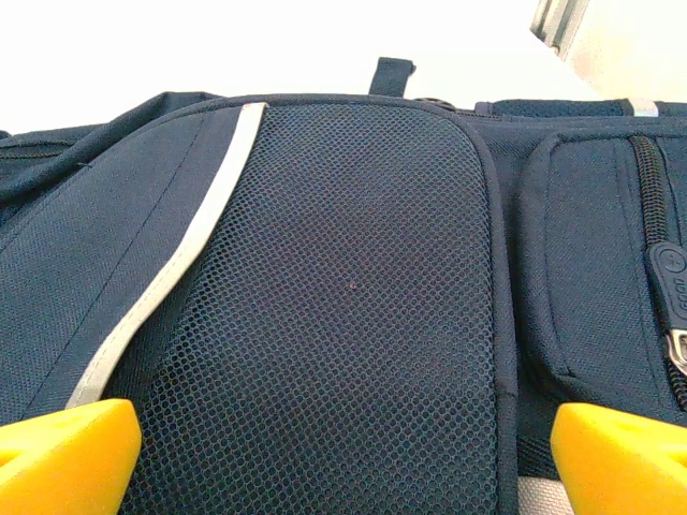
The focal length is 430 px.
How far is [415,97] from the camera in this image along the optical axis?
1.010 feet

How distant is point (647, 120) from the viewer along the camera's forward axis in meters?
0.174

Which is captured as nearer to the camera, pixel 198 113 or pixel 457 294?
pixel 457 294

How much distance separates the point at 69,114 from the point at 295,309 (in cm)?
26.2

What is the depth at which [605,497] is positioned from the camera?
0.076 metres

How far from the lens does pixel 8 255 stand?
13.3cm

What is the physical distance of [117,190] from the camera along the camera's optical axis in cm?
15.1

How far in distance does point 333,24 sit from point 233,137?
276 mm

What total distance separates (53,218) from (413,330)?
0.411 feet

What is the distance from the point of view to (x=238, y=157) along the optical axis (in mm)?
163

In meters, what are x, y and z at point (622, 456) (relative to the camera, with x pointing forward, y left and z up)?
(0.071, -0.047, -0.033)

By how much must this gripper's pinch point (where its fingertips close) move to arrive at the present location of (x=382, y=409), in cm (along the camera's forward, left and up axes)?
(1.3, -0.9, -0.2)

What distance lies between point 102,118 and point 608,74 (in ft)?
1.287

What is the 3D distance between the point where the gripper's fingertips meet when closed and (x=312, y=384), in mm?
19

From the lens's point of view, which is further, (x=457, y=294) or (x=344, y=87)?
(x=344, y=87)

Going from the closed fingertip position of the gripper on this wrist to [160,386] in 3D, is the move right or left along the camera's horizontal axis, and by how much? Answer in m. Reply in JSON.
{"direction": "left", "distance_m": 0.048}

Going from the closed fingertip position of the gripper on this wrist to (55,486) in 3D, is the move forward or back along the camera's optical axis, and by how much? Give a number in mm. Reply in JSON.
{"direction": "back", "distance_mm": 24}

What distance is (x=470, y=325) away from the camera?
12.0 cm

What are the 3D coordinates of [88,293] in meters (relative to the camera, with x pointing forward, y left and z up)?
(0.123, 0.075, -0.010)

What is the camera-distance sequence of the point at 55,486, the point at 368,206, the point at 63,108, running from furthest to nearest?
the point at 63,108, the point at 368,206, the point at 55,486

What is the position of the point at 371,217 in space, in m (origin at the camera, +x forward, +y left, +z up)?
(0.145, -0.010, 0.015)

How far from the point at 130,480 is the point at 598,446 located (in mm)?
100

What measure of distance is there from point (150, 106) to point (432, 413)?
179 mm

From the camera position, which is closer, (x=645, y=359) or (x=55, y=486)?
(x=55, y=486)

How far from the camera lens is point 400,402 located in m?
0.107

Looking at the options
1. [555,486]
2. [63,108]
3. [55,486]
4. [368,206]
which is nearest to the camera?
[55,486]

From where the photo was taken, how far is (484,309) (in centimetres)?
12.3
